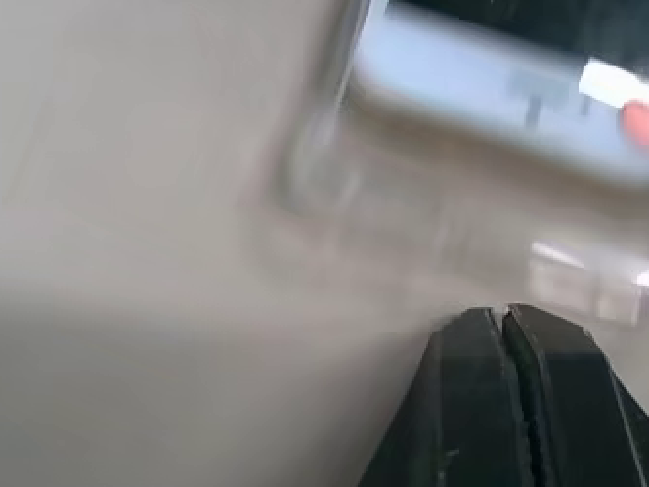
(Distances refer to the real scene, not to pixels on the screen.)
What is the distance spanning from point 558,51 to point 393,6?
0.026m

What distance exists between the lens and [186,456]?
8.6 centimetres

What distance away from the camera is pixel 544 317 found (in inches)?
3.59

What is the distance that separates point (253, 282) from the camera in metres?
0.099

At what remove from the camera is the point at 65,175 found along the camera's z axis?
10.5 centimetres

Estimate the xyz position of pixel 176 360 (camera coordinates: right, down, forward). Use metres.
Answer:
(-0.017, 0.014, 0.093)

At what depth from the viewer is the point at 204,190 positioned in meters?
0.105

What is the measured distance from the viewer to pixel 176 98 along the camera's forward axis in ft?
0.368

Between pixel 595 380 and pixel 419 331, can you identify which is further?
pixel 419 331

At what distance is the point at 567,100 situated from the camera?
111 millimetres

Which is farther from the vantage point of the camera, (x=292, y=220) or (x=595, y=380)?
(x=292, y=220)

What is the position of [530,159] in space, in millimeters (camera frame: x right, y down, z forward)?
(29, -12, 108)

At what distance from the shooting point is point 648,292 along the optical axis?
0.101 meters

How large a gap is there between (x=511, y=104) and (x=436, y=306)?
3.3 centimetres

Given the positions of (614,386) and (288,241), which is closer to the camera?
(614,386)

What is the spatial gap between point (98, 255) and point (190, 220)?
0.039 feet

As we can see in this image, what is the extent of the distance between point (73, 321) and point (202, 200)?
2.2 cm
